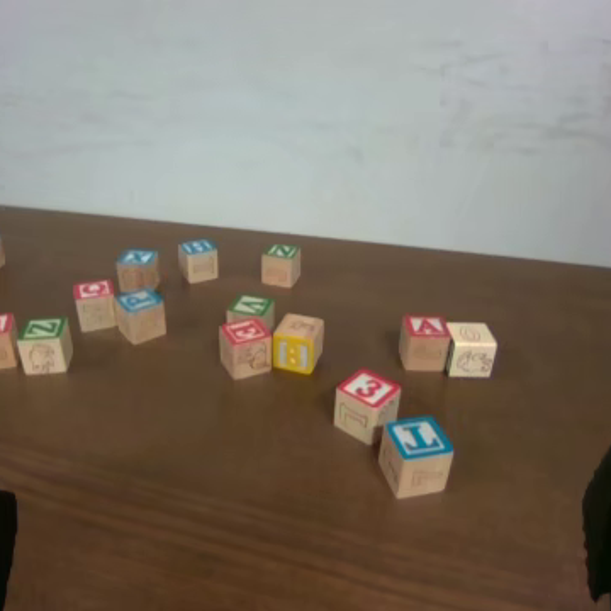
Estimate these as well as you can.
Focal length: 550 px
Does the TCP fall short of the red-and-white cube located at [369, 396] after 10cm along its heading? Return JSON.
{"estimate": true}
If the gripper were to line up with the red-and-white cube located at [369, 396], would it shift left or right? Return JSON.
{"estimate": "right"}
